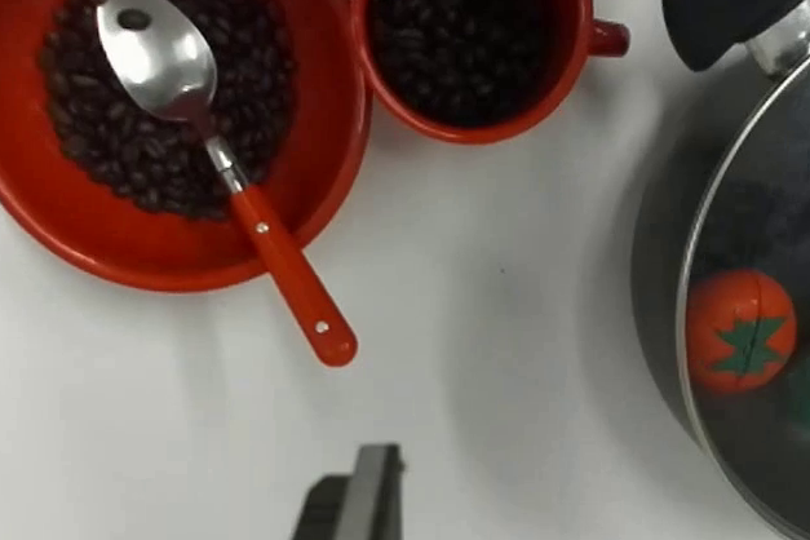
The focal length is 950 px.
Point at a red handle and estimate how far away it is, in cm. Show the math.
Pixel: (284, 260)
Edges: (244, 190), (347, 364)
Span in the image = √((347 − 244)² + (364 − 190)²) = 202 px
True span ≈ 8.5 cm
Distance from the camera = focal length × true span ÷ span in the image = 950 × 8.5 ÷ 202 = 40.0 cm
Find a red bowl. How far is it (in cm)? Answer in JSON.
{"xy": [146, 249], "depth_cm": 40.8}
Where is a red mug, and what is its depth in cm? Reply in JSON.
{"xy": [606, 40], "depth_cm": 38.9}
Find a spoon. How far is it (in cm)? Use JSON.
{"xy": [158, 49], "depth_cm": 39.2}
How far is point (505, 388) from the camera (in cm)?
48.1
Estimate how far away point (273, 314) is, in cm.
45.9
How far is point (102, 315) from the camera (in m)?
0.452
